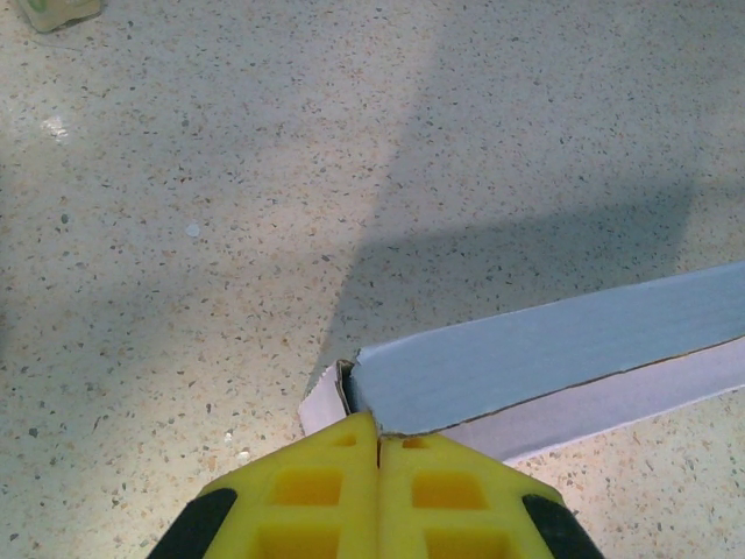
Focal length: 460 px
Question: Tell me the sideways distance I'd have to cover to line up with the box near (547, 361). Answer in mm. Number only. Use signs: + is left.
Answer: -41

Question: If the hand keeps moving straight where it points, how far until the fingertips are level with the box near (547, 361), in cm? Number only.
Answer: 2.3

